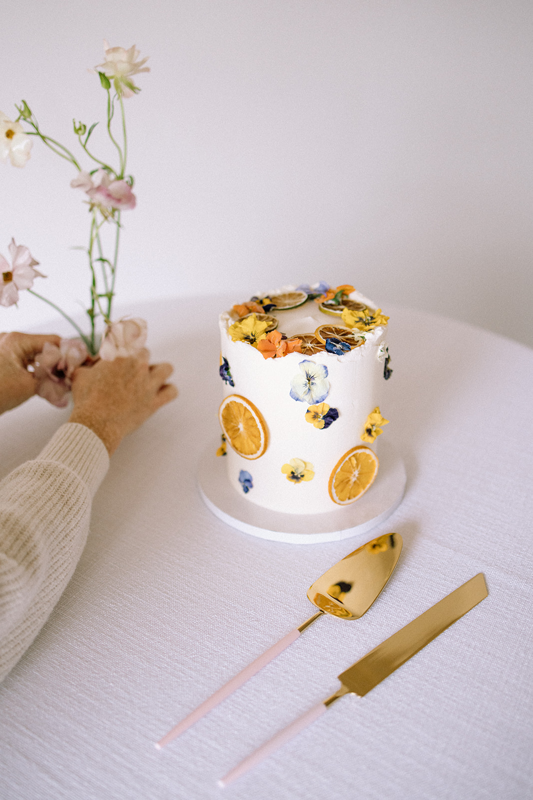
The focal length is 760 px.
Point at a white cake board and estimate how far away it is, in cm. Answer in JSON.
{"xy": [303, 522], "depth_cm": 71.3}
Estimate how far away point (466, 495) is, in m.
0.754
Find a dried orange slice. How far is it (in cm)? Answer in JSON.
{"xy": [243, 426], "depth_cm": 70.2}
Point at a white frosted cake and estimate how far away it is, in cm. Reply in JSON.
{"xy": [302, 398], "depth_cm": 66.0}
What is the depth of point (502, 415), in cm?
87.2
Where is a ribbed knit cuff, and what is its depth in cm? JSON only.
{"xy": [78, 454], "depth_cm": 73.4}
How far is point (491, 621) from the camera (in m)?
0.626
